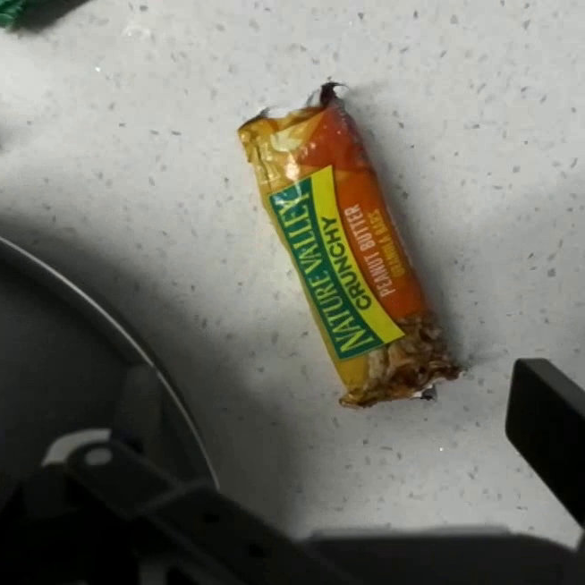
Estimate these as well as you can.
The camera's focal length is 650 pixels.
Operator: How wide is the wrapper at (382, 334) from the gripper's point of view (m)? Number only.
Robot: 0.037
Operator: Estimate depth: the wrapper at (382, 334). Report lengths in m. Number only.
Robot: 0.234
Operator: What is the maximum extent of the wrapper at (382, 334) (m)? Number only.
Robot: 0.111
